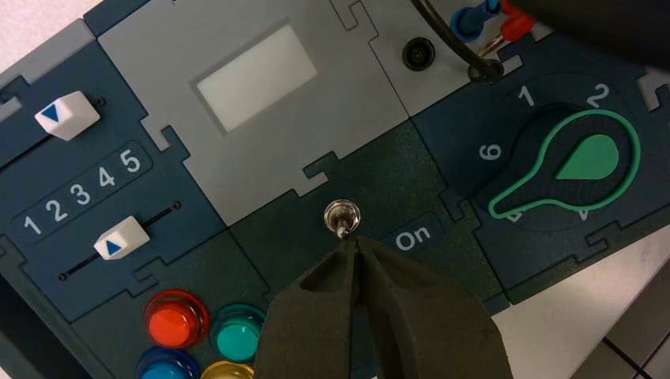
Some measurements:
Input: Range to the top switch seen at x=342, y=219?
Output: Maybe 16.1 cm.
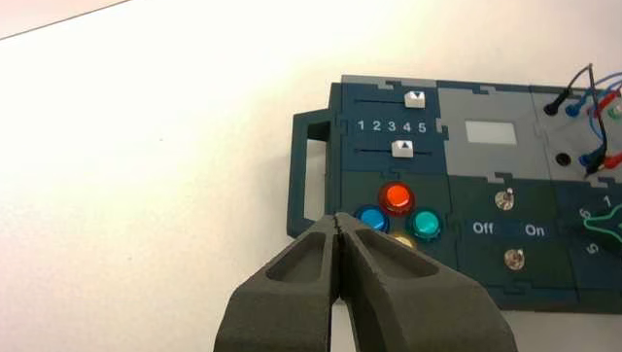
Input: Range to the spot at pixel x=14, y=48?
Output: Maybe 53.9 cm.
